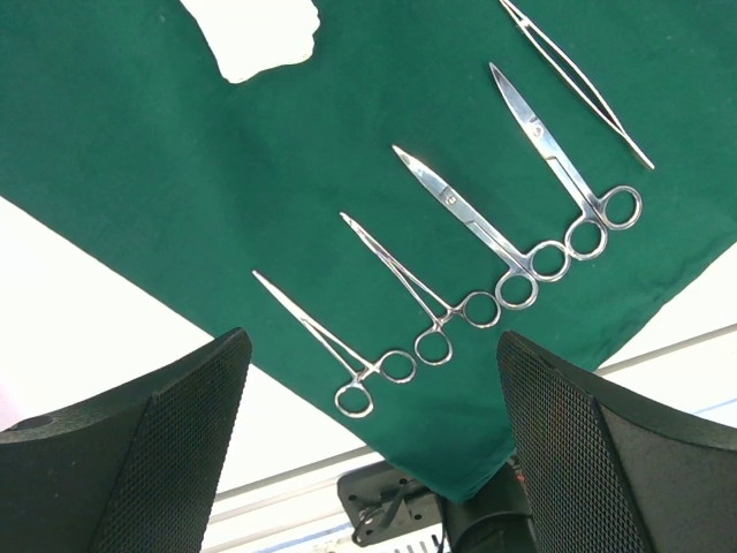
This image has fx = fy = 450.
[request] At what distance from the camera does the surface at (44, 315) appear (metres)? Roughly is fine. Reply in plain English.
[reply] The surface at (44, 315) lies at roughly 0.27 m from the camera.
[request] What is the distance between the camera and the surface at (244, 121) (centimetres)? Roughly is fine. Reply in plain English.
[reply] The estimated depth of the surface at (244, 121) from the camera is 24 cm.
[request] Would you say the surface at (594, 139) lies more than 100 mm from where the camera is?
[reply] yes
